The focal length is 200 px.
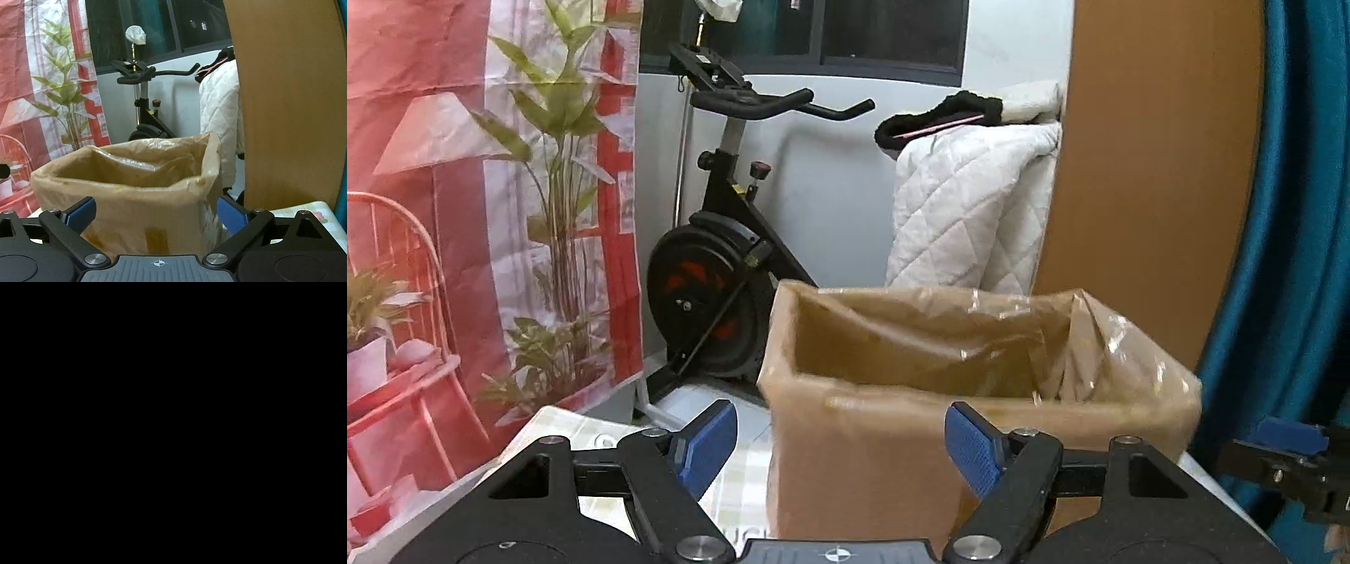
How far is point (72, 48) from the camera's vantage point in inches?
38.33

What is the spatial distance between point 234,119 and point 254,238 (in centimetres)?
69.2

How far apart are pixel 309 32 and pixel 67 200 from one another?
1.916 feet

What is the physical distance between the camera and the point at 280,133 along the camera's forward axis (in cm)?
49.6

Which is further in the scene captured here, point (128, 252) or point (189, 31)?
point (189, 31)

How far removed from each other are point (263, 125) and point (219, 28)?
3.193 feet

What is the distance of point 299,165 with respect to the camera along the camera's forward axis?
1.577 ft

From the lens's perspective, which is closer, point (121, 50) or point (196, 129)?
point (196, 129)

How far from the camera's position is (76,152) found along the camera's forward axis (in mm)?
423

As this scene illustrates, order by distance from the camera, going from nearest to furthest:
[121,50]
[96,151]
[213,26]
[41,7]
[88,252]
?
[88,252], [96,151], [41,7], [213,26], [121,50]

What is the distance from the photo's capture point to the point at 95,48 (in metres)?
1.52

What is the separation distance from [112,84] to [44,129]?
30.18 inches

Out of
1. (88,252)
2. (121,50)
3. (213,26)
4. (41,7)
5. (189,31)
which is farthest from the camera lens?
(121,50)

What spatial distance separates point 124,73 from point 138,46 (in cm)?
64.3

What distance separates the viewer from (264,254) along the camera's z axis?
0.06 metres

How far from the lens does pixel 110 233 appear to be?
24.6 centimetres

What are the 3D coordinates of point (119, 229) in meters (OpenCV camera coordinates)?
(-0.067, 0.112, 0.238)

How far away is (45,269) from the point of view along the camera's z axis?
4.2cm

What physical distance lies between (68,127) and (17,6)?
2.536ft

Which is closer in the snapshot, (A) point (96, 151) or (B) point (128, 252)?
(B) point (128, 252)

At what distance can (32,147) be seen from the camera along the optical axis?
877 millimetres

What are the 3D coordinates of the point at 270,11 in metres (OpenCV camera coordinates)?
(0.245, -0.320, 0.395)

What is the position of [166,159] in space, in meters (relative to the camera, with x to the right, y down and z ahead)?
(-0.013, 0.037, 0.405)
